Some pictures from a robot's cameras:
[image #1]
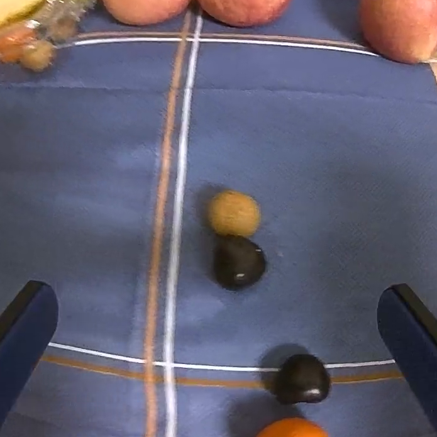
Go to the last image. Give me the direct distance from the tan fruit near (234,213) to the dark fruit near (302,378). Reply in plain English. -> 8.8 cm
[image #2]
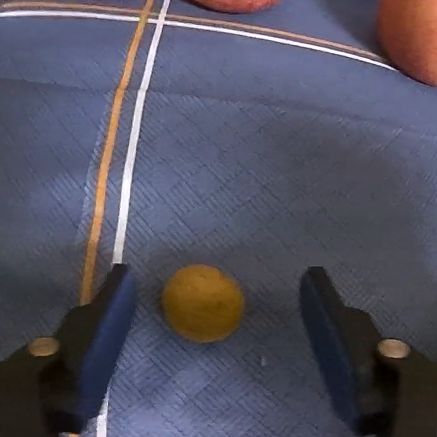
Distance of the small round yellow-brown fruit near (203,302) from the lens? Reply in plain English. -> It's 11.4 cm away.
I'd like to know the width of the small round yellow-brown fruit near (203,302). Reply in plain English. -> Somewhere near 2.7 cm.
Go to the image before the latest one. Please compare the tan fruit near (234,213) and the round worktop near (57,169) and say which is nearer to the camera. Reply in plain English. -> The tan fruit, I think.
